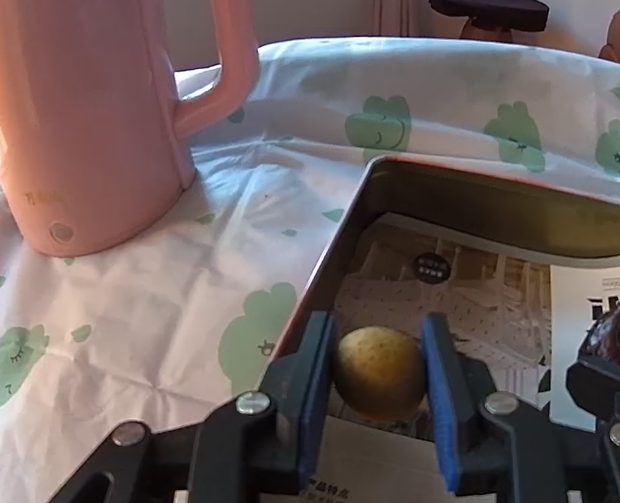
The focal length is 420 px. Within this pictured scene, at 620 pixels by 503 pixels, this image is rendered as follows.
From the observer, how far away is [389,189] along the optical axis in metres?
0.201

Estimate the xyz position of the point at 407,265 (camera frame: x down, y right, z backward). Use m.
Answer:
(0.007, 0.047, -0.196)

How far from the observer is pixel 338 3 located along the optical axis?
5.420 feet

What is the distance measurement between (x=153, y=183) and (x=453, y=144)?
0.635 ft

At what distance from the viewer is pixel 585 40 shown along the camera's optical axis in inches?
67.75

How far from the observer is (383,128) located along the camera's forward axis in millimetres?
263

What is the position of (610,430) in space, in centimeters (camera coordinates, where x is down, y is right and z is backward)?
(3.7, 5.7, -6.0)

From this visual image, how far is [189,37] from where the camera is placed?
107.1 centimetres

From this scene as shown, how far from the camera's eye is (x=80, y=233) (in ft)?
0.725

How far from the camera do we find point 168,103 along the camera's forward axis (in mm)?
231

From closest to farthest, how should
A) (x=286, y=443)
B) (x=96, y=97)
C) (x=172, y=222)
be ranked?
(x=286, y=443)
(x=96, y=97)
(x=172, y=222)

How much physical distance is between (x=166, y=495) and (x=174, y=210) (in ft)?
0.677

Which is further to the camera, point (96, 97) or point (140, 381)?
point (96, 97)

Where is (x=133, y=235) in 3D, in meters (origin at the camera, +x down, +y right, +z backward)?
(-0.008, -0.109, -0.238)

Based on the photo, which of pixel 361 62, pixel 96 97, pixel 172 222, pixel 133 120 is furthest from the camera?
pixel 361 62

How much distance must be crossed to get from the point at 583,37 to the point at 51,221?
2536mm

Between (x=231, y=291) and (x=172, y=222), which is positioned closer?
(x=231, y=291)

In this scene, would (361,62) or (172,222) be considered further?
(361,62)

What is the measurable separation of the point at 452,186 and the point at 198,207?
6.01 inches

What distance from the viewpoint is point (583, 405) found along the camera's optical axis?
9.9 centimetres

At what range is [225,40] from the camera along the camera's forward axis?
0.211m

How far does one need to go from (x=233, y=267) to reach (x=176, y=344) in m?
0.051

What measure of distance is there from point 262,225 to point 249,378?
9.3 cm
